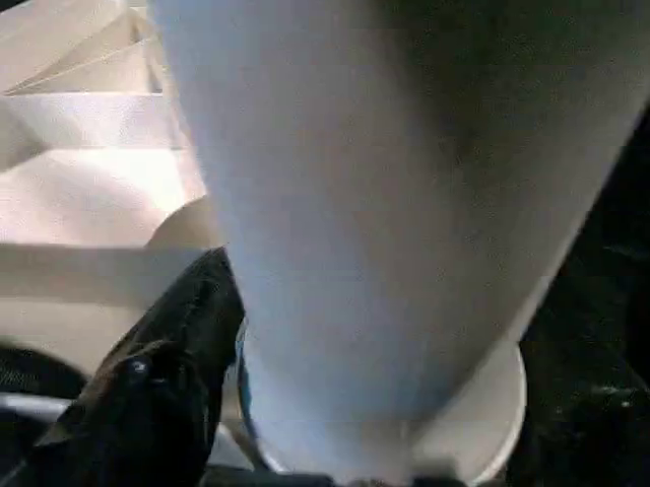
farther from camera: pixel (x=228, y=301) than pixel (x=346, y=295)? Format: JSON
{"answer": true}
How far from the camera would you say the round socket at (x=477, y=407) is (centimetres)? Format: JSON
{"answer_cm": 7.0}
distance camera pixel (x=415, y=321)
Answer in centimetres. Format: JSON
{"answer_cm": 5.6}
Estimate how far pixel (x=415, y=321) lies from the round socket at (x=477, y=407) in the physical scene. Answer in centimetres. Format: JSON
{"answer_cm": 2.7}
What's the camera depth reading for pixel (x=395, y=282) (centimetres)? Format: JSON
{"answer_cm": 5.3}
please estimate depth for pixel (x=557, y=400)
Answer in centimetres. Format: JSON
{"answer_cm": 6.3}
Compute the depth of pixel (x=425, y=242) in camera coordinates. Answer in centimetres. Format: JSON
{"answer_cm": 4.9}
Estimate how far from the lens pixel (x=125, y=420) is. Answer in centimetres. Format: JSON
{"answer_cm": 5.3}
